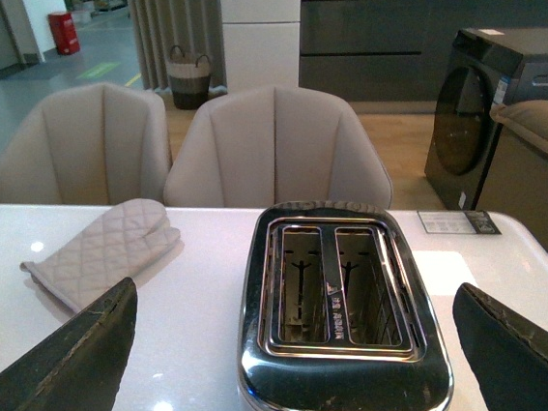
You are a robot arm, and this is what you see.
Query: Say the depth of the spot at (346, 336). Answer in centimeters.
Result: About 28.4 cm.
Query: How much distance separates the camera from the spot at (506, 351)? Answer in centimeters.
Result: About 8.2 cm.
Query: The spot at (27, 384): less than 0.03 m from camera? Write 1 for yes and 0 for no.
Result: 0
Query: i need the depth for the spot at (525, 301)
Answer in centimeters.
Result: About 57.3 cm.
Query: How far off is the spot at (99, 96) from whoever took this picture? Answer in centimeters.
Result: About 94.8 cm.
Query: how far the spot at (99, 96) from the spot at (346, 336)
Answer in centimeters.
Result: About 90.5 cm.
